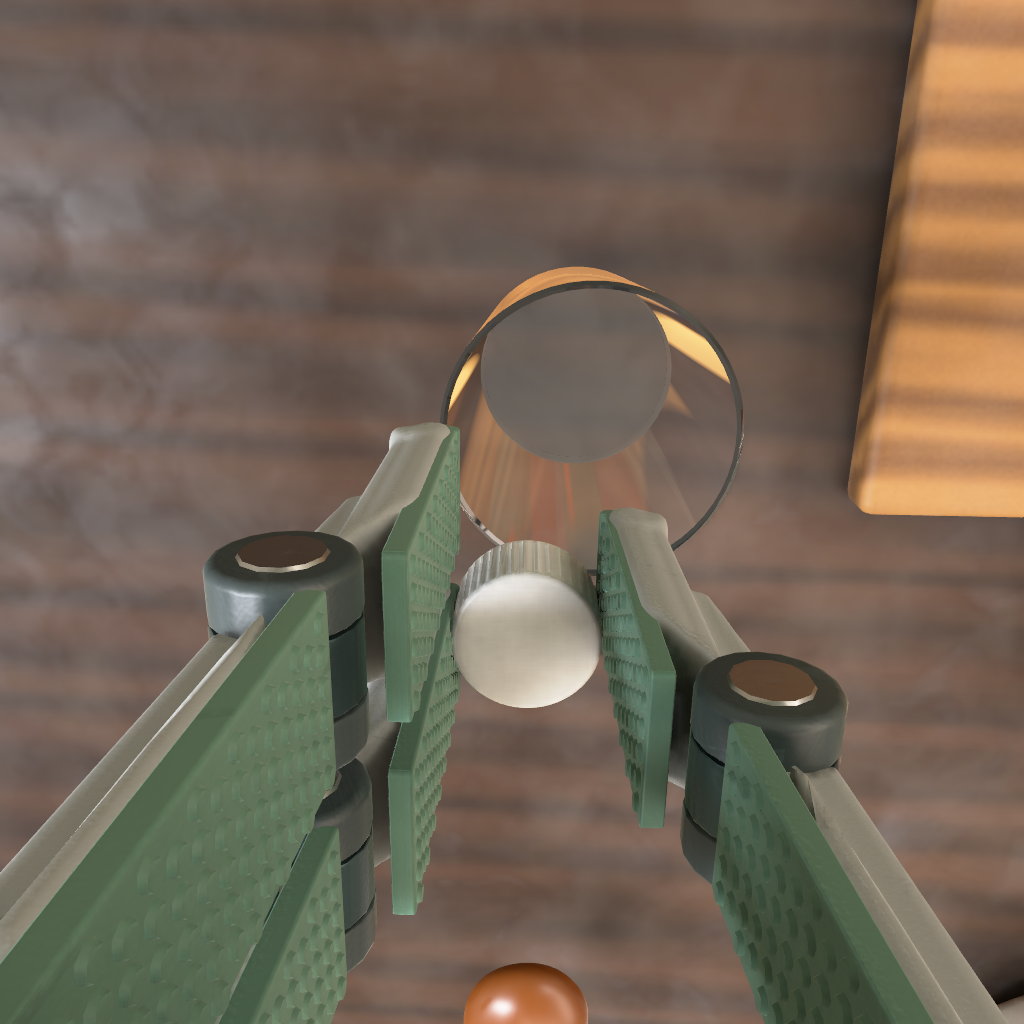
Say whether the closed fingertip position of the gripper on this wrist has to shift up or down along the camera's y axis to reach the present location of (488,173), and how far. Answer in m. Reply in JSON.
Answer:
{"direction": "up", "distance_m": 0.138}

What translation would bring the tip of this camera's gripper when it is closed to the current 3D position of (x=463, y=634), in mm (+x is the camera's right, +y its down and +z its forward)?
(-12, 5, 8)

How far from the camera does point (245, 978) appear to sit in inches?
3.92

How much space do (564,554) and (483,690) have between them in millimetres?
32

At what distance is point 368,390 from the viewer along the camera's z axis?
35.7 centimetres

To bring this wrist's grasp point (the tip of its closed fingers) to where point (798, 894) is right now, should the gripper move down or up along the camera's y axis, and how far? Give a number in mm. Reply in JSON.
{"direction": "down", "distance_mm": 19}

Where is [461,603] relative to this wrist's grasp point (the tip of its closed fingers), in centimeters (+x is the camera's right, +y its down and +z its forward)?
(-1.3, -0.1, 1.0)

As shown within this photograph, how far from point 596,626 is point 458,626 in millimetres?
27

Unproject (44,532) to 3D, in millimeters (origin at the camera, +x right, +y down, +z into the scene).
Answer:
(-189, 8, 379)

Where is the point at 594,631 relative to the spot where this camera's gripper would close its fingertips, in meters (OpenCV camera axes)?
(0.013, 0.004, 0.007)

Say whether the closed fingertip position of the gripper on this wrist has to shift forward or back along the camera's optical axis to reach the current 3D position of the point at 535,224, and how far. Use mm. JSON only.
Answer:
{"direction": "forward", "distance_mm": 161}

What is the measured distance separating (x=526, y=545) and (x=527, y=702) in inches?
1.24

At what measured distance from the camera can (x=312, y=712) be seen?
108 millimetres

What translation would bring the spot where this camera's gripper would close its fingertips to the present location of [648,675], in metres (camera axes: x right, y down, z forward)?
(0.016, 0.004, -0.045)

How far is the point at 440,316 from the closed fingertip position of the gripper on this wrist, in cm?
19.8

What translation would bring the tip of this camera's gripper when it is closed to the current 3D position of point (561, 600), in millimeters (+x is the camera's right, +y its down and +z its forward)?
(6, -2, 5)

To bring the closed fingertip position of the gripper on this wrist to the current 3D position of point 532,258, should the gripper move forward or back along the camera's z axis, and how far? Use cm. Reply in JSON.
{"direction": "forward", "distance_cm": 16.5}

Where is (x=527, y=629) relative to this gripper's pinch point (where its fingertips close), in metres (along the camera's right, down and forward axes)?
(0.000, 0.004, 0.007)

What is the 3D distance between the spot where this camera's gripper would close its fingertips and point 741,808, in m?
0.069

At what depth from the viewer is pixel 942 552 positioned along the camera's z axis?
37.5cm
